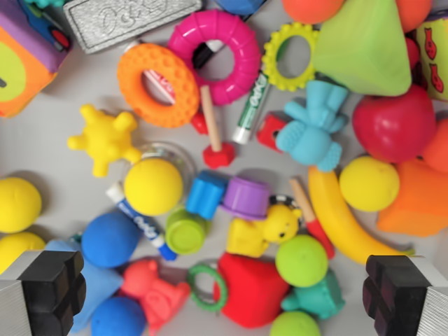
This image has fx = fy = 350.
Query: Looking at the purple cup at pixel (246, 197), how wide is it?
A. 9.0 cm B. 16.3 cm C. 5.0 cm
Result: C. 5.0 cm
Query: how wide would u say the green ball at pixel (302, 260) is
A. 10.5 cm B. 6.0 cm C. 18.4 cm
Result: B. 6.0 cm
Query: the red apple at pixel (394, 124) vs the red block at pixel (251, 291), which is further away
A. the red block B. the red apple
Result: A. the red block
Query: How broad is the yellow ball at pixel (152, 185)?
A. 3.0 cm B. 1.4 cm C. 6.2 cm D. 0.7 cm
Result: C. 6.2 cm
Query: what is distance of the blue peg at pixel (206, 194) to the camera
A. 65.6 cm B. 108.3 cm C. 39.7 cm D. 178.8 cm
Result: C. 39.7 cm
